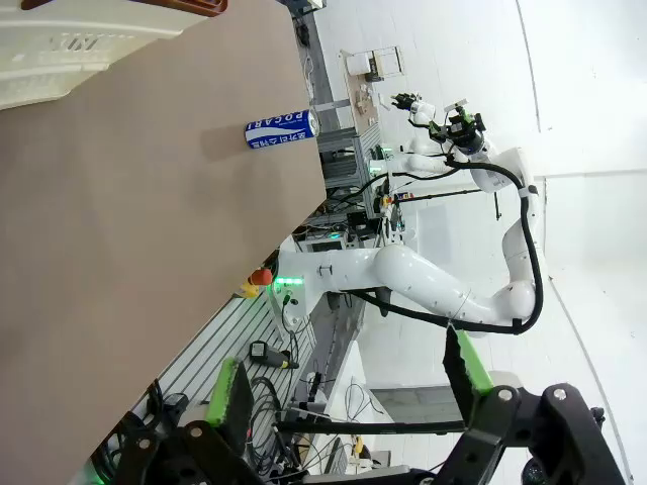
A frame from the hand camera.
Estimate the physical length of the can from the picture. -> 137 millimeters
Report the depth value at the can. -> 630 millimeters
